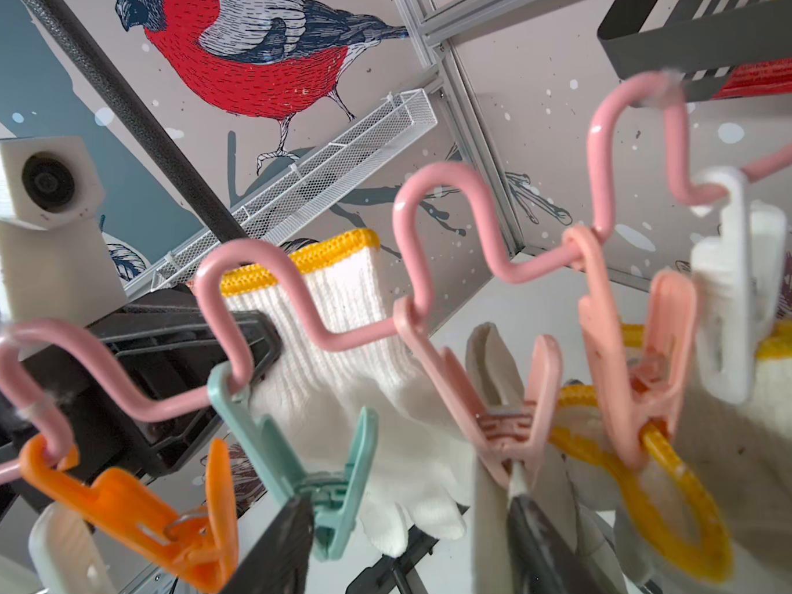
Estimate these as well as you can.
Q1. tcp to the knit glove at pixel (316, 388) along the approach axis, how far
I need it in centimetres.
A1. 5.9 centimetres.

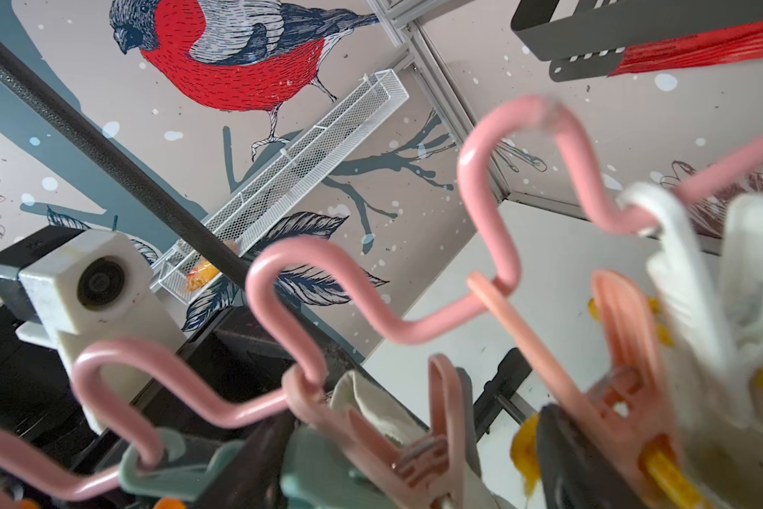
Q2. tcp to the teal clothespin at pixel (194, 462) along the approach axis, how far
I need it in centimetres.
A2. 1.2 centimetres.

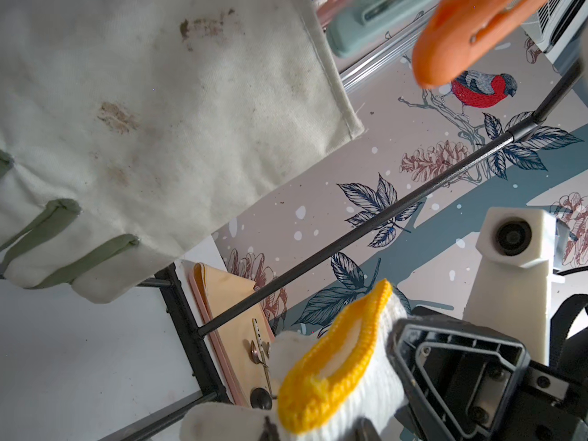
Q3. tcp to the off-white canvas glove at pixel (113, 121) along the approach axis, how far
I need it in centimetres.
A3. 11.6 centimetres.

